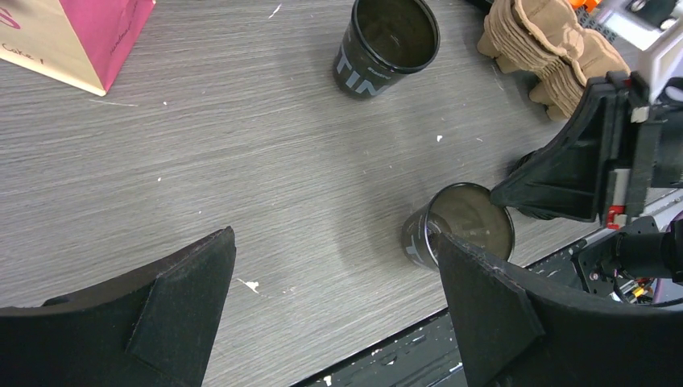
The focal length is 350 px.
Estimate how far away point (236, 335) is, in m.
0.31
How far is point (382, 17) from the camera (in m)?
0.35
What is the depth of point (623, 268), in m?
0.50
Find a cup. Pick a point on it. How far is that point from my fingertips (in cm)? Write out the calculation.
Where the fingertips would meet: pixel (335, 237), depth: about 14.9 cm
Cup: pixel (390, 42), depth: about 37.2 cm
Forward = object depth - fingertip depth = 37.2 - 14.9 = 22.3 cm
Right of the fingertips: about 5.5 cm
Down from the fingertips: about -18.2 cm
Straight-line distance = sqrt(forward^2 + right^2 + down^2) = sqrt(22.3^2 + 5.5^2 + (-18.2)^2) = 29.3 cm
